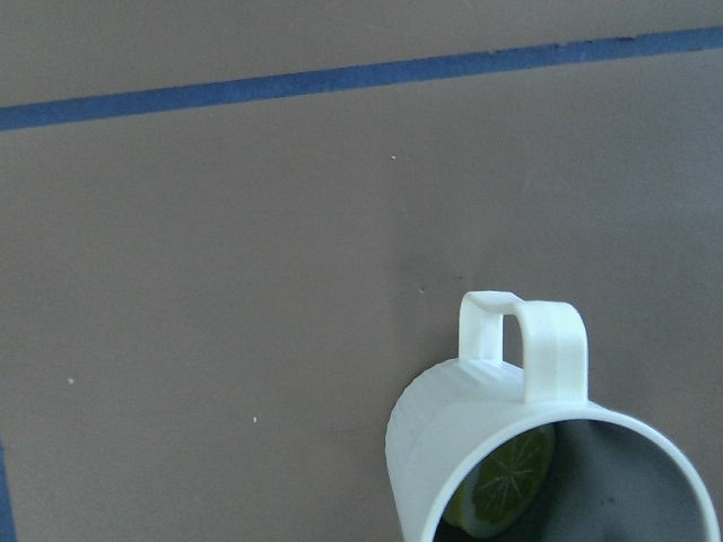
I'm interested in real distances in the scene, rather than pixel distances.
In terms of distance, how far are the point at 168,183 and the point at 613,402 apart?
219 millimetres

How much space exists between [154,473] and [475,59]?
0.227 m

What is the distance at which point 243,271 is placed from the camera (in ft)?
0.739

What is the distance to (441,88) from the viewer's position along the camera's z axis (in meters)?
0.231

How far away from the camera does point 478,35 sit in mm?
232

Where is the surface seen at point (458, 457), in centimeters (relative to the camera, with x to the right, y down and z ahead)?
(2.7, 5.1, 14.6)

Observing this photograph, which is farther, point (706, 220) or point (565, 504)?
point (706, 220)

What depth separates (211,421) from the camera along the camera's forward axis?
0.225 meters

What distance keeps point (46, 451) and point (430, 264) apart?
0.181 metres

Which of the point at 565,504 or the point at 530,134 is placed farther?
the point at 530,134

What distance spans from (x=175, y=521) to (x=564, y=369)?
6.83 inches

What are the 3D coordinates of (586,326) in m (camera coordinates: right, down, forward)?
(0.101, 0.024, 0.237)

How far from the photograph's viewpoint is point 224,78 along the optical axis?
0.224 meters

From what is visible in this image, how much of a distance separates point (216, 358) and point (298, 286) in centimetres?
4.7

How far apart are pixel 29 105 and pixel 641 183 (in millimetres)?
267

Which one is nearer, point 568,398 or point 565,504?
point 568,398

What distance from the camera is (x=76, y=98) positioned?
8.64 inches

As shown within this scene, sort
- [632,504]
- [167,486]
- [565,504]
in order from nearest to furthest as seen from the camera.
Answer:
[632,504]
[565,504]
[167,486]

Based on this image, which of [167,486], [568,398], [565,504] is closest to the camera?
[568,398]

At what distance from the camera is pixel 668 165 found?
0.783 feet

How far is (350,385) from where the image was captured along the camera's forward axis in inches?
9.02

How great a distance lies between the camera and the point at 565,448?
21.4cm

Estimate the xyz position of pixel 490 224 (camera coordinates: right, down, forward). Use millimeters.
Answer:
(57, -22, 233)
